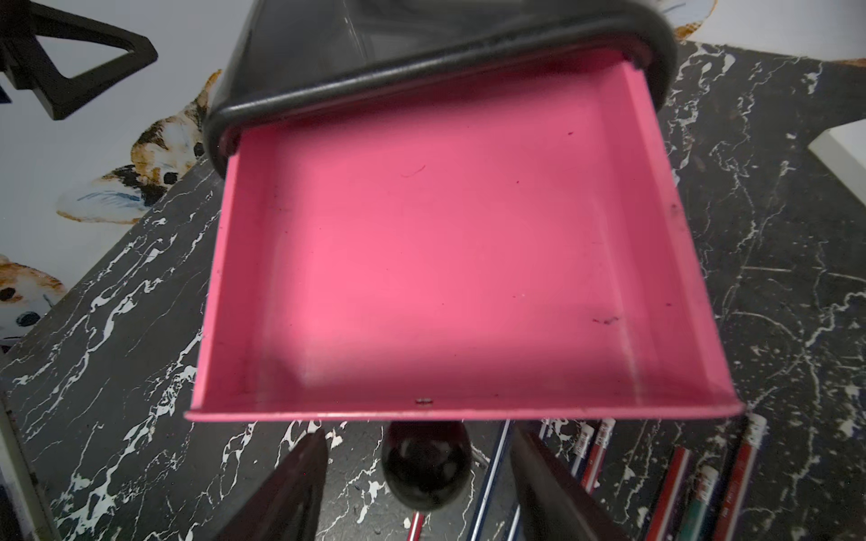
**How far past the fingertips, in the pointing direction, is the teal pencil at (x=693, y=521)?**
3.6 cm

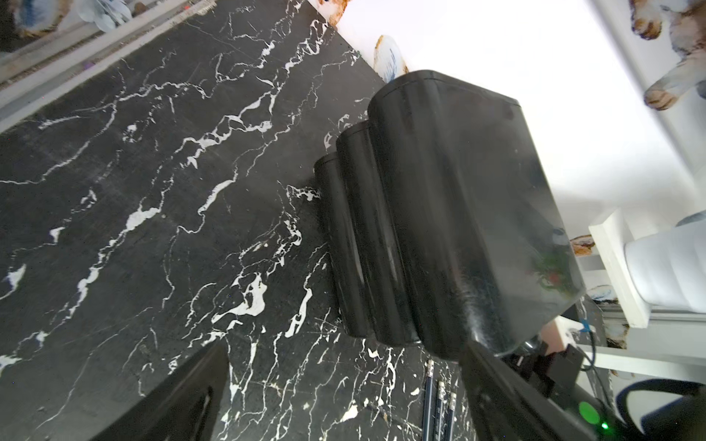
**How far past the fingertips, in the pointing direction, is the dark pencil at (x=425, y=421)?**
10.6 cm

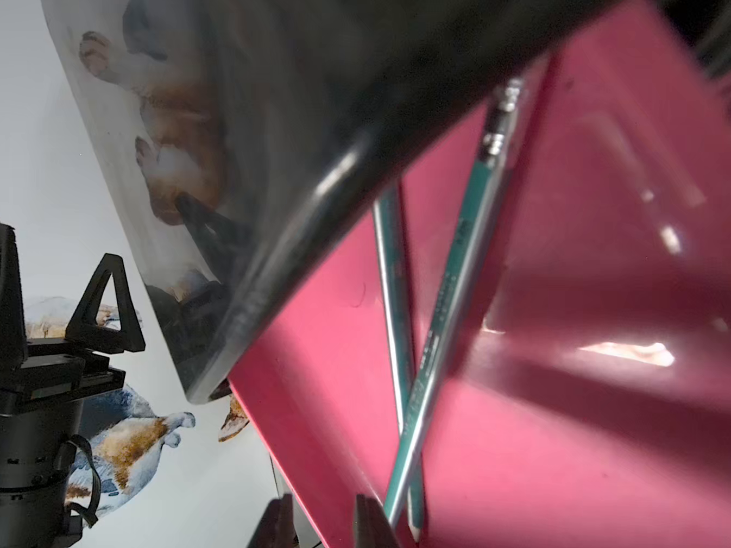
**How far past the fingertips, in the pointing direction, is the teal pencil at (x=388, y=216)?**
3.3 cm

